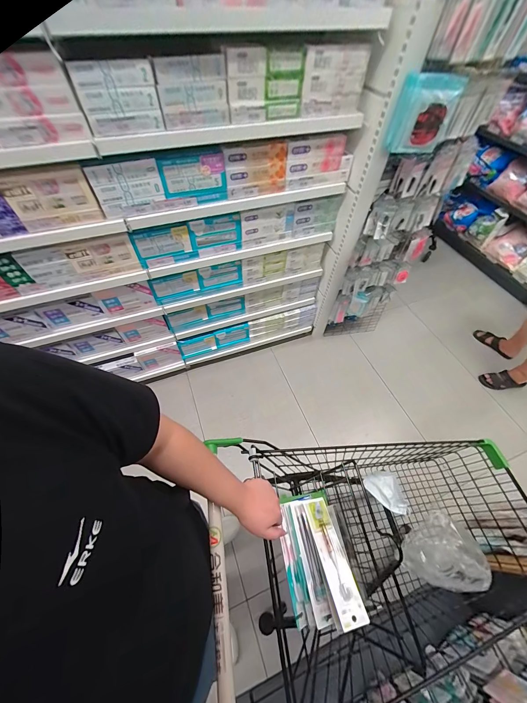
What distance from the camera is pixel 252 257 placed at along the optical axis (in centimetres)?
119.1

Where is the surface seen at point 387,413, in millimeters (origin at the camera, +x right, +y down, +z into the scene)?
(651, 324, 1363)

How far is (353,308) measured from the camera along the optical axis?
1.544 m

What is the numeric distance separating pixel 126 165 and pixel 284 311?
97.9cm

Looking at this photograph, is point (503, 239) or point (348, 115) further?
point (503, 239)

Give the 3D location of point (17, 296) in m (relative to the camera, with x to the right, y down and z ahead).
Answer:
(-0.906, -0.203, 0.958)

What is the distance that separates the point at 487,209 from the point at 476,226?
133 millimetres

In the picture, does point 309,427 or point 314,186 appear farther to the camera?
point 309,427

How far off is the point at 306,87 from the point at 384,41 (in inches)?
9.60

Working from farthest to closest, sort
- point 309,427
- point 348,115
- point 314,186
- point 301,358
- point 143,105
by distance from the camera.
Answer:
point 301,358 → point 309,427 → point 314,186 → point 348,115 → point 143,105

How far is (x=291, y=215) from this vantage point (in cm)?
111.1

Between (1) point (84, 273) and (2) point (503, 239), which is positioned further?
(2) point (503, 239)

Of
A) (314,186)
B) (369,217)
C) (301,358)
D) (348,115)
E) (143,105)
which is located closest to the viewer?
(143,105)

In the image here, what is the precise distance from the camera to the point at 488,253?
207.9 cm

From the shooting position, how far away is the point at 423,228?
125.5cm

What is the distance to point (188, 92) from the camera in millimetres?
775

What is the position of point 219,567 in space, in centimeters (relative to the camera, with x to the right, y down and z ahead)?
(-8.0, 39.0, 47.1)

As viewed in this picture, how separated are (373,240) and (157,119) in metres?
0.979

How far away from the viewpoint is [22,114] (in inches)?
23.91

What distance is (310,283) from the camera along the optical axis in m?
1.461

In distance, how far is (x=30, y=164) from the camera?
0.692 m

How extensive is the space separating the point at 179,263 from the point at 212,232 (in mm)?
183

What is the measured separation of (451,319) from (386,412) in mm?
1148
